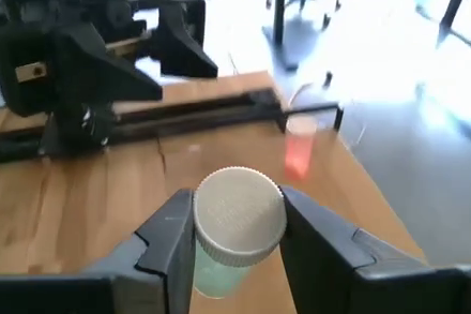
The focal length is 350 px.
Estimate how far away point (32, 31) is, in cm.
22.6
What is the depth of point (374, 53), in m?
2.532
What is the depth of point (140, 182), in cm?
56.0
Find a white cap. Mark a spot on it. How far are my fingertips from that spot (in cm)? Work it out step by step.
Where the fingertips would meet: at (239, 200), depth ~ 10.9 cm
White cap: at (240, 218), depth ~ 9.2 cm
Ahead = object depth - fingertip depth = 9.2 - 10.9 = -1.7 cm
Right of the fingertips ~ -0.1 cm
Down from the fingertips ~ 0.2 cm
Total distance = sqrt(ahead**2 + right**2 + down**2) = sqrt((-1.7)**2 + (-0.1)**2 + 0.2**2) = 1.7 cm
